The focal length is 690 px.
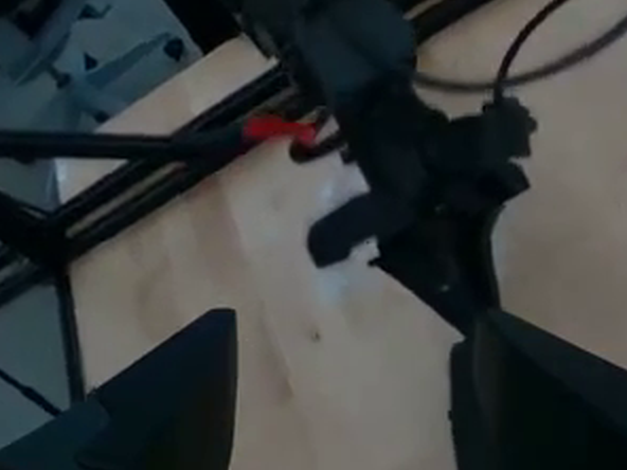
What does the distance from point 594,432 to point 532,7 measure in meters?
0.683

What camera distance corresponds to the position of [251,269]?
0.675 metres

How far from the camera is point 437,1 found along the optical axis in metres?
0.728

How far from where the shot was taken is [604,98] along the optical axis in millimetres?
599

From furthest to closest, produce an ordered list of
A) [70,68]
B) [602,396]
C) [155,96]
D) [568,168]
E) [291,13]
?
1. [70,68]
2. [155,96]
3. [568,168]
4. [291,13]
5. [602,396]

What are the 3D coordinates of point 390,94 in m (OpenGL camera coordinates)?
(0.048, 0.088, -0.429)

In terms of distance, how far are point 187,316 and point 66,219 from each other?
0.226 meters

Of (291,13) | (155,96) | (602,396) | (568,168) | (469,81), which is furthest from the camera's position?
(155,96)

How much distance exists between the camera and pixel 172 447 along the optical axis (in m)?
0.069

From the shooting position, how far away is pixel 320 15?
1.321 feet

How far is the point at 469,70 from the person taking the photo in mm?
676

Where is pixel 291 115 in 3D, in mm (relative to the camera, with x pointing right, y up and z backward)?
(-25, 130, -739)

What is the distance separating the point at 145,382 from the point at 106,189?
75.4 centimetres

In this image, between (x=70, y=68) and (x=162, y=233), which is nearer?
(x=162, y=233)

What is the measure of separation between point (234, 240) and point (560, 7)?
0.394m

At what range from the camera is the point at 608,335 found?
1.656 ft

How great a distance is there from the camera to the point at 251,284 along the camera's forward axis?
0.665 metres

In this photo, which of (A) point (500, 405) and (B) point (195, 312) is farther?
(B) point (195, 312)

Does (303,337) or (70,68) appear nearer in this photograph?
(303,337)

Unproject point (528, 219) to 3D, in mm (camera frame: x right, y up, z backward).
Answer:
(178, 13, -576)

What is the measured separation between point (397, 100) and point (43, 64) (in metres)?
1.596

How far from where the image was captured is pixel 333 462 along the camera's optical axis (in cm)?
54.8

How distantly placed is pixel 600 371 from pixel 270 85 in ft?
2.317
